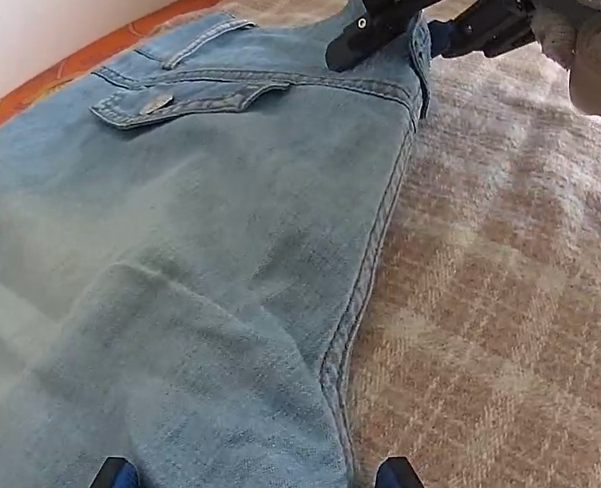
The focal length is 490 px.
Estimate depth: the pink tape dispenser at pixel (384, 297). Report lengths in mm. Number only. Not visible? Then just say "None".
None
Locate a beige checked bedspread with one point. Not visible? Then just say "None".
(586, 367)
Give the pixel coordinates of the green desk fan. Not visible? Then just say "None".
None
